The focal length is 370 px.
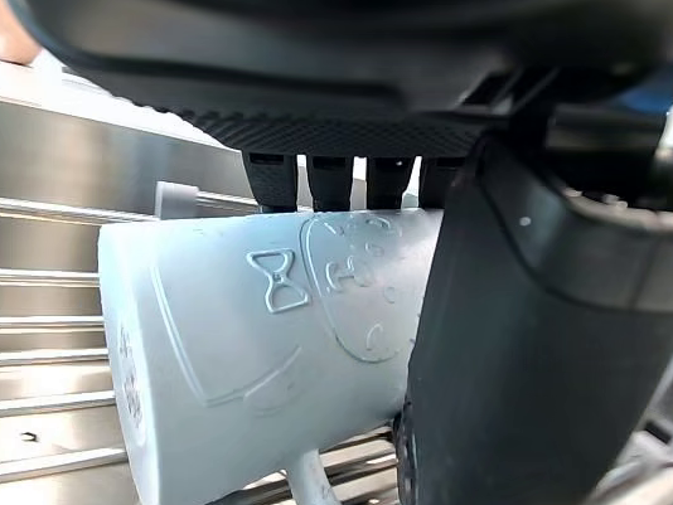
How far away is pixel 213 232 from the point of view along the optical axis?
0.087 m

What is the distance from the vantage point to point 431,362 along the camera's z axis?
0.206ft

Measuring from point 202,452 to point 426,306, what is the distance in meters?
0.054

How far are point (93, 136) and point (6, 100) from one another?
0.048 meters

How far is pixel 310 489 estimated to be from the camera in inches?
3.43

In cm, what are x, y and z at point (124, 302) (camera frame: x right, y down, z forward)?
(-4.2, 1.0, 7.9)

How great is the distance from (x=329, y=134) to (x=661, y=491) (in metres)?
0.143

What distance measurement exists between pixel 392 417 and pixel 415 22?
84 mm

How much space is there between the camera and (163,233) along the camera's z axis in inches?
3.37

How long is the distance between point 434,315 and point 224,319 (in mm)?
43

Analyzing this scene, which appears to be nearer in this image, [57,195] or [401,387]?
[401,387]

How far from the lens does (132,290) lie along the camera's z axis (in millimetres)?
76

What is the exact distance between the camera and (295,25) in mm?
43

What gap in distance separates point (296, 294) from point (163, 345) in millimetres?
28

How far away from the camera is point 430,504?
6.9 cm

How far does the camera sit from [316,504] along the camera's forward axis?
3.40 inches

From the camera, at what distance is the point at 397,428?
0.081 meters

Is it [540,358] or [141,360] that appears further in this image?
[141,360]

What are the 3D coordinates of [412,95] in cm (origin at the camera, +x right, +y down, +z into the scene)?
(1.0, -2.1, 5.0)

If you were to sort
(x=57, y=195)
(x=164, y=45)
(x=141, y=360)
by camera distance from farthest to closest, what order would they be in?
1. (x=57, y=195)
2. (x=141, y=360)
3. (x=164, y=45)

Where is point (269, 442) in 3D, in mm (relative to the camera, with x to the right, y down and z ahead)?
(-15, 42, 83)

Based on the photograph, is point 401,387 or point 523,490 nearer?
point 523,490

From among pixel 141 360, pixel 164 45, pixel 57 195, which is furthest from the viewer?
pixel 57 195
